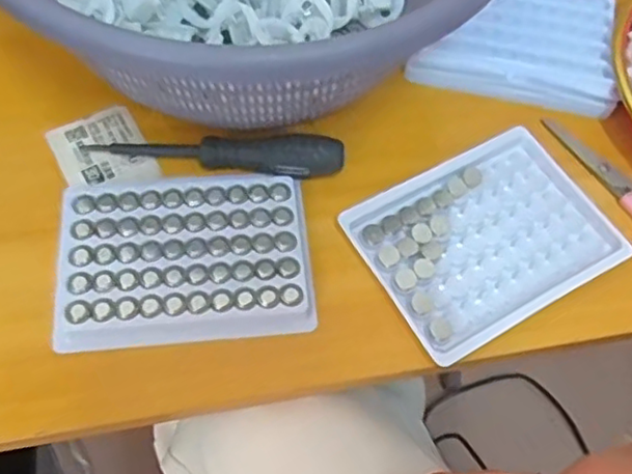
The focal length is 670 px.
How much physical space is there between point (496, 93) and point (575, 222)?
0.096m

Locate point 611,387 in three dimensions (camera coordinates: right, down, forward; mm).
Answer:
(376, 191, 860)

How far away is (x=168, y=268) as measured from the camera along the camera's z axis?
340mm

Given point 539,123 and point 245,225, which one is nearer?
point 245,225

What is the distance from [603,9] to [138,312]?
0.350 metres

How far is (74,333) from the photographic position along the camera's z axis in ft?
1.051

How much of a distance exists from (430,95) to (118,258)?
8.42 inches

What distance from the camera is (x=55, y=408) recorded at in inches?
12.51

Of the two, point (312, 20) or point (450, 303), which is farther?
point (312, 20)

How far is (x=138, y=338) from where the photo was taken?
322 millimetres

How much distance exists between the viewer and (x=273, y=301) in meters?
0.335

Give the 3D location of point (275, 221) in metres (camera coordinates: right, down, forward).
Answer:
(-0.022, -0.008, 0.358)

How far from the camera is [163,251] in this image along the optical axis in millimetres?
345

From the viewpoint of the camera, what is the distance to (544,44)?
0.422 meters

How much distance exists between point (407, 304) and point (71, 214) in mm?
182

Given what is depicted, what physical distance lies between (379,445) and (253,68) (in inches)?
7.48

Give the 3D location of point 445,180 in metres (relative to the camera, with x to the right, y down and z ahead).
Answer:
(0.072, -0.031, 0.376)

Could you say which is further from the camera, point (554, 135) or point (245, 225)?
point (554, 135)

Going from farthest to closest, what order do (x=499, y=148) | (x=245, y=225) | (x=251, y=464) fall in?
(x=499, y=148), (x=245, y=225), (x=251, y=464)

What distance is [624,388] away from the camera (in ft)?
2.832

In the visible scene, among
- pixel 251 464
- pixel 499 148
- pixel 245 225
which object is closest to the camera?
pixel 251 464

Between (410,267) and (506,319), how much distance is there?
0.183 ft

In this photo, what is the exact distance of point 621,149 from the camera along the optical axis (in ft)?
1.349
